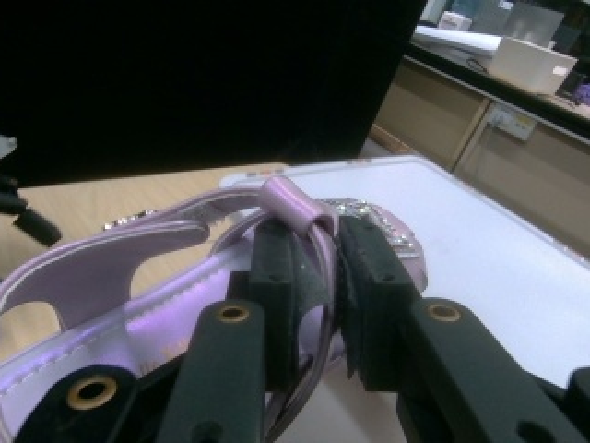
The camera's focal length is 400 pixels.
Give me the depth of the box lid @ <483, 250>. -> 31.2 cm
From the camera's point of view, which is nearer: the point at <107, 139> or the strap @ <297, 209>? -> the strap @ <297, 209>
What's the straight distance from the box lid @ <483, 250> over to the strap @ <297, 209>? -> 25.9 cm
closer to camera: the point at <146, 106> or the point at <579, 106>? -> the point at <146, 106>
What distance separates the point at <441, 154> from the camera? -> 177.8 cm
